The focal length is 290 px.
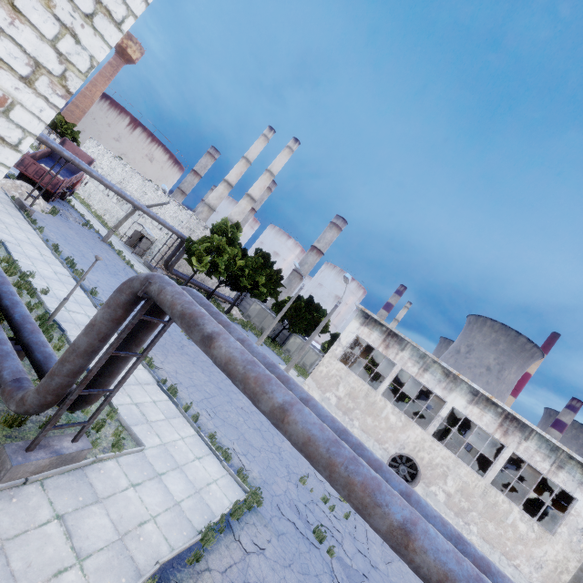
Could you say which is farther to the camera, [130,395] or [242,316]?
[242,316]

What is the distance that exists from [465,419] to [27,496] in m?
37.7

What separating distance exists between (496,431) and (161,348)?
72.2 feet

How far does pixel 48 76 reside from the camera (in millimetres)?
3479

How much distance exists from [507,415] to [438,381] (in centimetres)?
447

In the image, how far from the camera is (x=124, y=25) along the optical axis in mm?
3723

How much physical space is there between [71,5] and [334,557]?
52.5 feet

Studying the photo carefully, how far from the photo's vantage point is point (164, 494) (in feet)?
27.7

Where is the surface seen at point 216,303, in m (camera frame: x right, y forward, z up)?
(-10.76, 41.72, -1.76)

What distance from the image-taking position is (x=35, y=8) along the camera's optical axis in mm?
3119

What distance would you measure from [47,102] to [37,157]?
3260 centimetres

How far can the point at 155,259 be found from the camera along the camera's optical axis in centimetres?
3388

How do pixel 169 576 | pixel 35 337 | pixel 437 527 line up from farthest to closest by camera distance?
pixel 35 337 → pixel 169 576 → pixel 437 527

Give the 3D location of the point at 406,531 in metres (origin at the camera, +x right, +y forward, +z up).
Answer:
(1.50, 3.79, -3.12)

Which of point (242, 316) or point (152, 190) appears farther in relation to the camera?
point (242, 316)

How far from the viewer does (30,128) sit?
11.9 ft

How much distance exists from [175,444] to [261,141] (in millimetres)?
61586

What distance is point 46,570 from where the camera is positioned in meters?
5.33

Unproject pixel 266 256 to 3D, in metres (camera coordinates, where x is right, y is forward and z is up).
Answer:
(-3.39, 39.44, 4.74)

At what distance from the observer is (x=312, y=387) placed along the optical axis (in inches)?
927

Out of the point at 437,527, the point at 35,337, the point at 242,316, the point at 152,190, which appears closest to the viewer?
the point at 437,527

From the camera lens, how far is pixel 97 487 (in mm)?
7285
